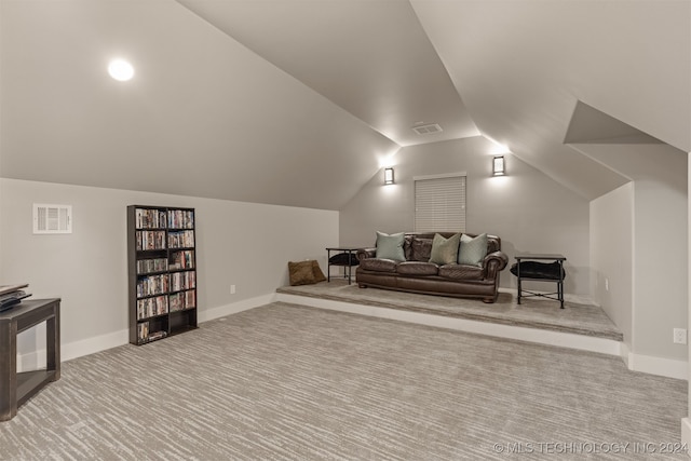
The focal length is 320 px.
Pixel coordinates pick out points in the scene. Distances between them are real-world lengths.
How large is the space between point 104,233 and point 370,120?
141 inches

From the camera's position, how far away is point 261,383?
2498mm

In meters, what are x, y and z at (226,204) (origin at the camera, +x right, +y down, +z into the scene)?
(-1.71, -0.37, 4.56)

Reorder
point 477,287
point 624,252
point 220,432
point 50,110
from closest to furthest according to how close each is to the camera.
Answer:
point 220,432 < point 50,110 < point 624,252 < point 477,287

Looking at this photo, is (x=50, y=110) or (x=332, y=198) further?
(x=332, y=198)

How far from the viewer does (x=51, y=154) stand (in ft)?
8.84

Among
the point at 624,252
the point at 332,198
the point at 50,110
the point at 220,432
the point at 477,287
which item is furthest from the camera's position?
the point at 332,198

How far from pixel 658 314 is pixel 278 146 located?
13.8 ft

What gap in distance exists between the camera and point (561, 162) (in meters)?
3.52

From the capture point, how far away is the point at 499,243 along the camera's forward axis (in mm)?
5031

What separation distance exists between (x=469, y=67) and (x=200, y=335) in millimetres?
3774

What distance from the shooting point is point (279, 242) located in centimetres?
545

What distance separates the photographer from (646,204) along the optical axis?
2562mm

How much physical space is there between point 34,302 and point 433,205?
5.44m

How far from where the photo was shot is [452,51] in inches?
88.0

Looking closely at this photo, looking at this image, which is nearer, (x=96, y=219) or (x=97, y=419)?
(x=97, y=419)

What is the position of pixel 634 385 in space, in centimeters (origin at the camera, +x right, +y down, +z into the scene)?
(219, 118, 242)

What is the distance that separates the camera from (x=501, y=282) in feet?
17.3

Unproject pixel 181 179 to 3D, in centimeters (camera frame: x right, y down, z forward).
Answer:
(-193, -60, 375)

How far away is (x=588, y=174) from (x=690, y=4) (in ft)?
9.63

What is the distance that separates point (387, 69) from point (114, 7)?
2.21 metres

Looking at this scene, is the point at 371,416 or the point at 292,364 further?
the point at 292,364

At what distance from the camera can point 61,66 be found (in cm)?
225
